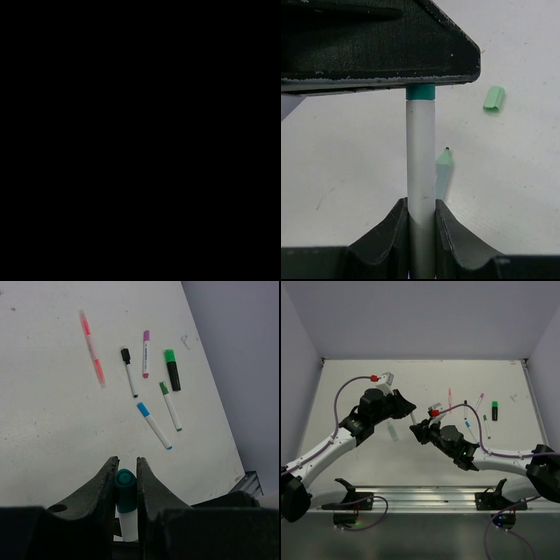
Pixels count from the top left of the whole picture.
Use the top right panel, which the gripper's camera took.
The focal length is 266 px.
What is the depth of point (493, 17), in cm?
50.6
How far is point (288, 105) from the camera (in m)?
0.600
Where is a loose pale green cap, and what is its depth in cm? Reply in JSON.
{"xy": [493, 98], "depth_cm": 38.2}
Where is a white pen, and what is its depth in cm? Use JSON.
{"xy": [421, 155], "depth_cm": 11.4}
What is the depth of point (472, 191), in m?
0.330
